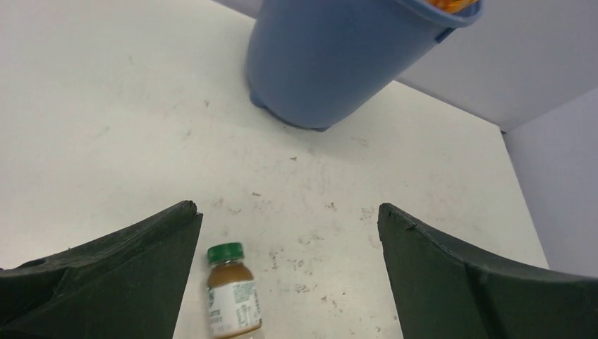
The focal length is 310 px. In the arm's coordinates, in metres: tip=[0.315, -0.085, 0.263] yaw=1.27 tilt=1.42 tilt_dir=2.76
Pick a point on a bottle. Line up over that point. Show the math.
Bottle: at (233, 313)
Going straight down, the gripper lands at: (189, 285)
Offset right in the picture ≈ 0.038 m
Offset up in the picture ≈ -0.031 m
Picture right, in the arm's axes = (cos(yaw), sin(yaw)) = (cos(1.27), sin(1.27)) = (0.296, 0.955)
Picture up, in the arm's axes = (-sin(yaw), cos(yaw)) = (-0.955, 0.296)
Move = offset right × picture right + offset up × picture up = 0.038 × (0.296, 0.955) + (-0.031) × (-0.955, 0.296) = (0.041, 0.027) m
Target = tip + move = (0.315, -0.085) + (0.041, 0.027) = (0.356, -0.058) m
Distance to move = √(0.041² + 0.027²) = 0.049 m
Lined up to begin with (within 0.02 m)? 0.049 ≥ 0.02, so no
